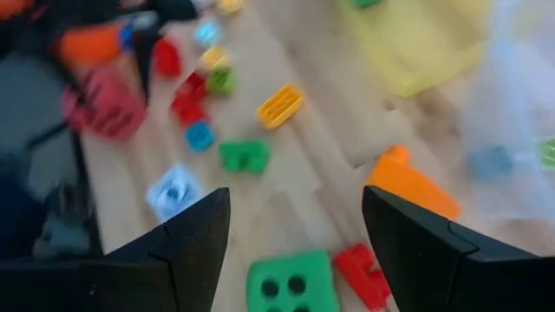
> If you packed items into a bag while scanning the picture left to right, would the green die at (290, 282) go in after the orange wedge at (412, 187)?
No
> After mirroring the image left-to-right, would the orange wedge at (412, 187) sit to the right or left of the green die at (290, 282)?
Left
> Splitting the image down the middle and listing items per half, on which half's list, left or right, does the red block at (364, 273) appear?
Right
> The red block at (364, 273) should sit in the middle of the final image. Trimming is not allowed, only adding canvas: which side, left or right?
Right
